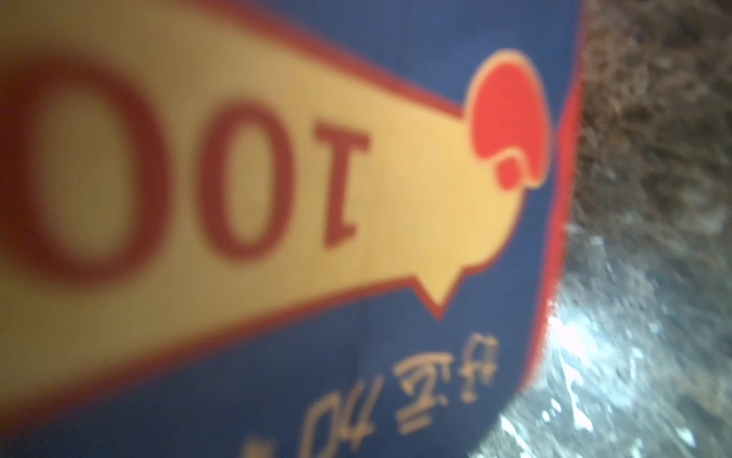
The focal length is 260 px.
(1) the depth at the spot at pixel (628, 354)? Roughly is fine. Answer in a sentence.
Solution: It's about 0.11 metres away.
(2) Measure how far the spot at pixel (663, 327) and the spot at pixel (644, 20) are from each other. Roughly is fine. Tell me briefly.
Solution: About 0.10 metres.
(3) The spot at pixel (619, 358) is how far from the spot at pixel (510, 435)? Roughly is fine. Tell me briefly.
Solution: ~0.08 metres
